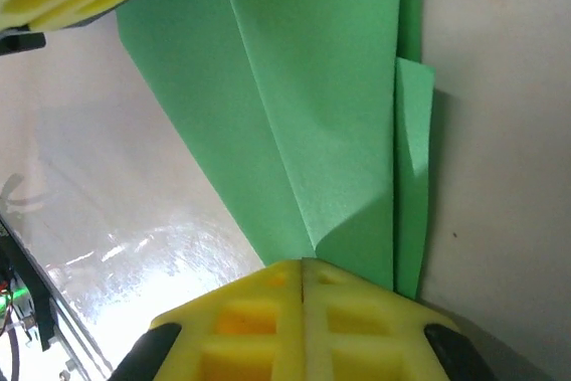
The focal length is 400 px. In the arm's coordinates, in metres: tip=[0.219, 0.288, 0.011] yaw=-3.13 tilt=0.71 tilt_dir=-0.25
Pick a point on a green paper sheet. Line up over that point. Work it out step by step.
Green paper sheet: at (414, 78)
Spot straight below the gripper: (307, 277)
Offset right in the picture ~ 0.024 m
Offset up in the picture ~ 0.051 m
Picture right, in the arm's axes = (cos(yaw), sin(yaw)) = (cos(-3.13), sin(-3.13)) = (-1.000, -0.012)
Picture up, in the arm's axes = (-sin(yaw), cos(yaw)) = (0.012, -1.000)
Move = offset right * picture right + offset up * picture up = 0.024 * (-1.000, -0.012) + 0.051 * (0.012, -1.000) = (-0.023, -0.051) m
Goal = tip + move = (0.219, 0.288) + (-0.023, -0.051) = (0.196, 0.237) m
Length of the move = sqrt((-0.023)**2 + (-0.051)**2) = 0.056 m
Already lined up (within 0.02 m)? 0.056 >= 0.02, so no
